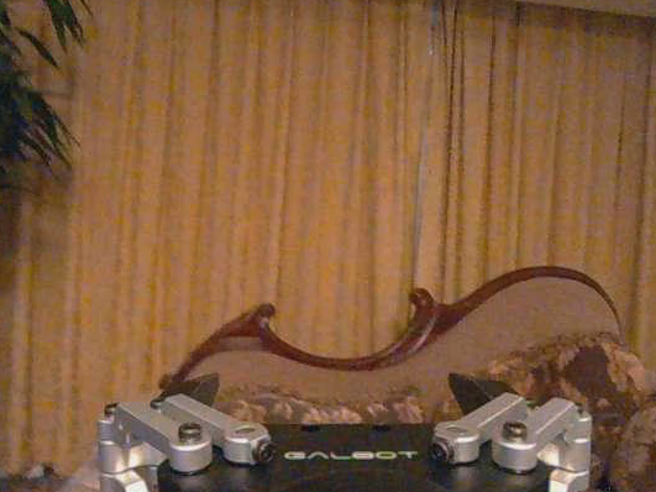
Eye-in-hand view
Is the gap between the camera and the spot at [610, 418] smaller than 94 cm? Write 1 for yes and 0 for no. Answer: 0
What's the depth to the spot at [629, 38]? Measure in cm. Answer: It's roughly 251.9 cm from the lens.
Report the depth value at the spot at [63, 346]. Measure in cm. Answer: Its depth is about 203.2 cm.
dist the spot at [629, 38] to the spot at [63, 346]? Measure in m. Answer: Estimated: 3.072 m.
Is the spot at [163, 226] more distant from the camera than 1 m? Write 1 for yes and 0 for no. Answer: 1
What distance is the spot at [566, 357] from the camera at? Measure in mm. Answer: I'd estimate 1542 mm.
